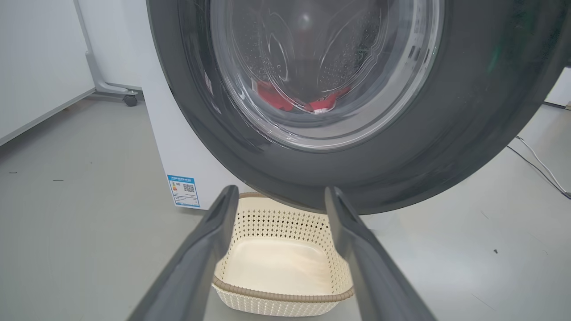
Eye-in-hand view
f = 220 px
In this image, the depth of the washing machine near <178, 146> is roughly 51.3cm.
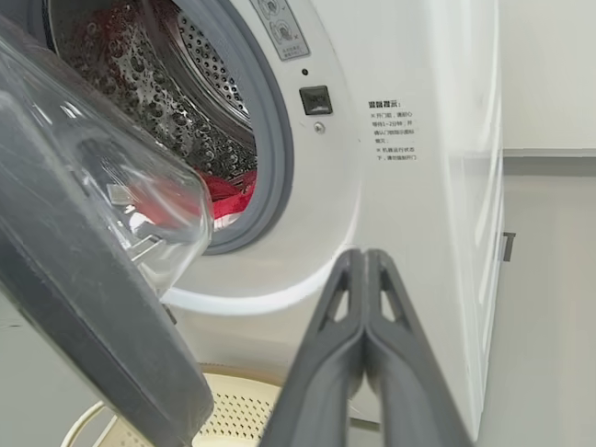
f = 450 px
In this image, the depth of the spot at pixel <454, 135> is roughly 33.8cm.
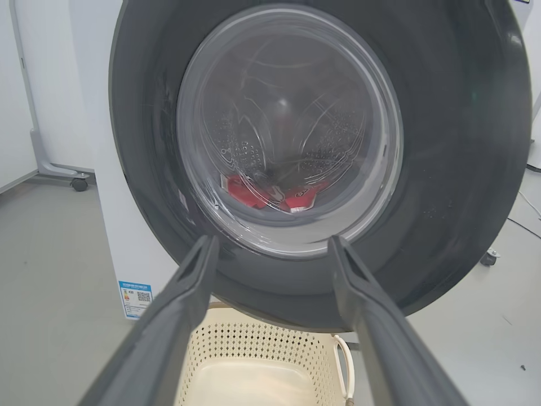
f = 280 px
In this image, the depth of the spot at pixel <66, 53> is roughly 94.6cm.
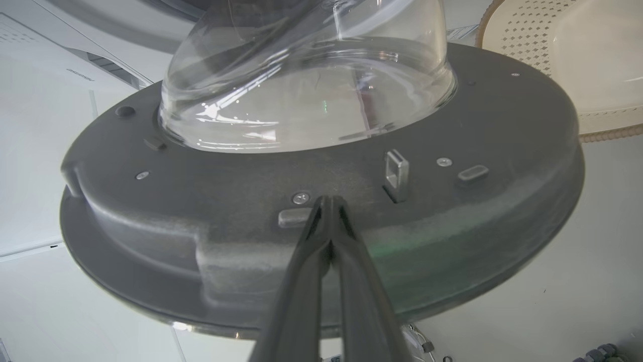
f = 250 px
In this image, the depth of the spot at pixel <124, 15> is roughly 28.1cm.
